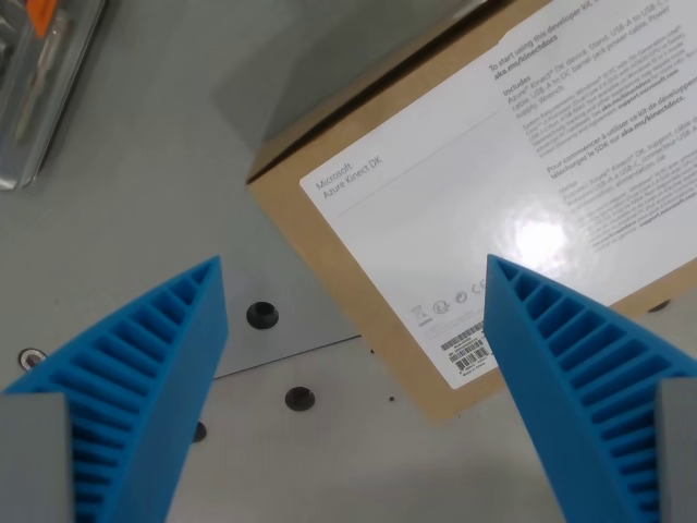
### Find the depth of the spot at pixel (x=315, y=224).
approx. 28.2 cm

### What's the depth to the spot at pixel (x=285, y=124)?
approx. 32.6 cm

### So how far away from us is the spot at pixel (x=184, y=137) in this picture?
approx. 32.7 cm

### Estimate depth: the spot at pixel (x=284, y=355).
approx. 38.4 cm

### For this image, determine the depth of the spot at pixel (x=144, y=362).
approx. 11.2 cm

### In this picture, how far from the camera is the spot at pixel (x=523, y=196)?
approx. 27.9 cm

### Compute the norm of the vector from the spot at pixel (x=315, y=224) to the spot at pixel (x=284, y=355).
approx. 12.5 cm

